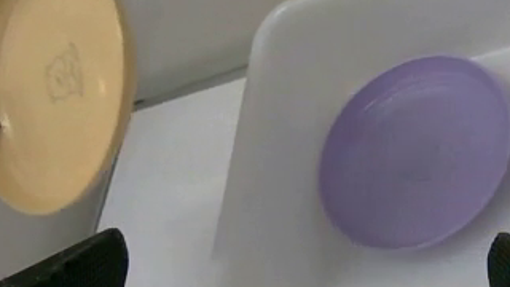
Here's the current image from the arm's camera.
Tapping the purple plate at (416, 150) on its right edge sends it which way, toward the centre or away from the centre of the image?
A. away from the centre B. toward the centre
B. toward the centre

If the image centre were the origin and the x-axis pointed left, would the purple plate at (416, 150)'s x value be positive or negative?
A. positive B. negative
B. negative

